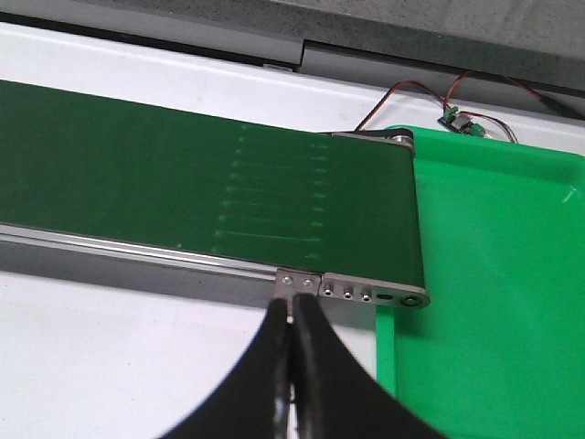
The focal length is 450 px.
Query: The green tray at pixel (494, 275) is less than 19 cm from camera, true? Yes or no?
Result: no
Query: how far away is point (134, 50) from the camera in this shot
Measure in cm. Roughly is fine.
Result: 57 cm
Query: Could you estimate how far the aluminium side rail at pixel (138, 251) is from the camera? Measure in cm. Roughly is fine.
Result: 32 cm
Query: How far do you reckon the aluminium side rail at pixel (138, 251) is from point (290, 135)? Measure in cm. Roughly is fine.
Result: 17 cm
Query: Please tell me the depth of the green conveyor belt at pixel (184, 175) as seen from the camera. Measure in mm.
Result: 364 mm
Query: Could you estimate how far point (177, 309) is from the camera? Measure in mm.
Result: 365 mm
